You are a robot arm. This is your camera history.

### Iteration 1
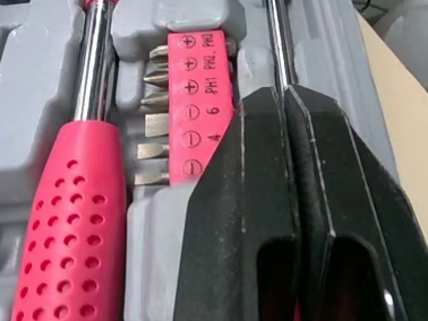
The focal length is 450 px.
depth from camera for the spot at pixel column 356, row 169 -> 2.5 inches or so.
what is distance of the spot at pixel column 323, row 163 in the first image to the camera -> It's about 2.5 inches away.
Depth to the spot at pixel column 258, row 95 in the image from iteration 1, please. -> Estimated at 3.4 inches.

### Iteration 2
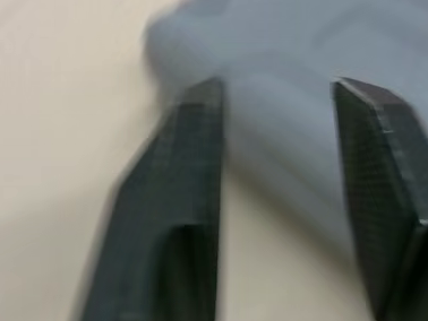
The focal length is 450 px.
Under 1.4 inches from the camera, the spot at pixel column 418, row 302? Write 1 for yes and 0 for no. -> 0
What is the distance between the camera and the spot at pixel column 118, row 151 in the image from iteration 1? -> About 4.5 inches from the camera.
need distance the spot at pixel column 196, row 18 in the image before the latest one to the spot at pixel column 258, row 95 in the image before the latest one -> Close to 2.0 inches.
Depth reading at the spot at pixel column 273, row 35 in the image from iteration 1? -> Close to 5.0 inches.
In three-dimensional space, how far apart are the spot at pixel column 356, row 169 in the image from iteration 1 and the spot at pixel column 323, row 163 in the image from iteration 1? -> 0.2 inches
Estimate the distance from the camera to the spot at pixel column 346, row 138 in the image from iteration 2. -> About 3.3 inches.
